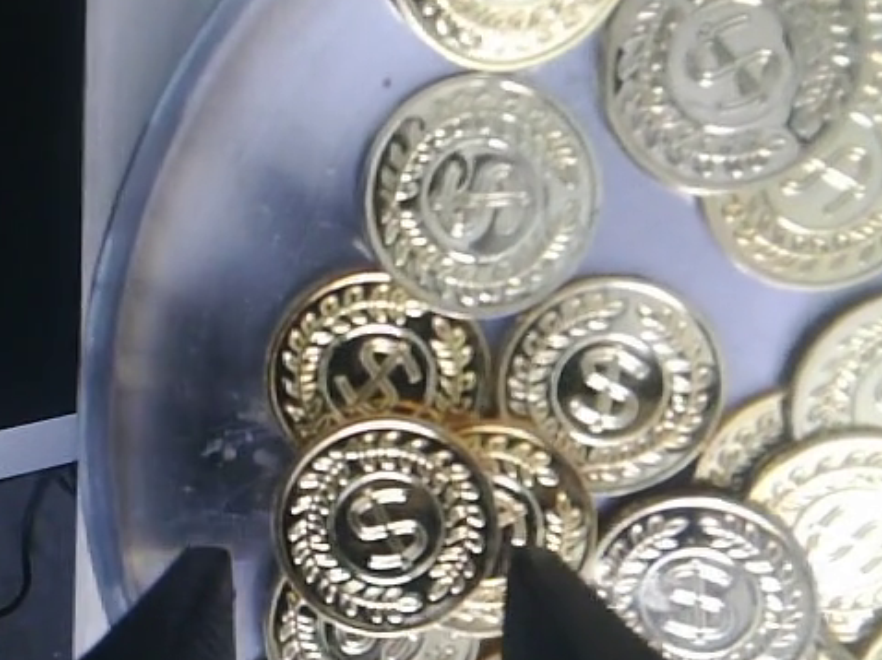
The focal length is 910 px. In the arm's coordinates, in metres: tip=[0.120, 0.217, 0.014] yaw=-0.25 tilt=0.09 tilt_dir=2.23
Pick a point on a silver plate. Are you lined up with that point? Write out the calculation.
Silver plate: at (238, 207)
Spot straight below the gripper: (381, 551)
Offset right in the image ~ -0.021 m
Offset up in the image ~ 0.050 m
Image right, in the arm's axes = (cos(yaw), sin(yaw)) = (cos(-0.25), sin(-0.25)) = (0.969, -0.247)
Image up, in the arm's axes = (-sin(yaw), cos(yaw)) = (0.247, 0.969)
Move = offset right * image right + offset up * image up = -0.021 * (0.969, -0.247) + 0.050 * (0.247, 0.969) = (-0.008, 0.054) m
Goal = tip + move = (0.120, 0.217) + (-0.008, 0.054) = (0.112, 0.271) m
Length of the move = sqrt((-0.008)**2 + 0.054**2) = 0.055 m
Lined up (within 0.02 m)? 0.055 >= 0.02, so no
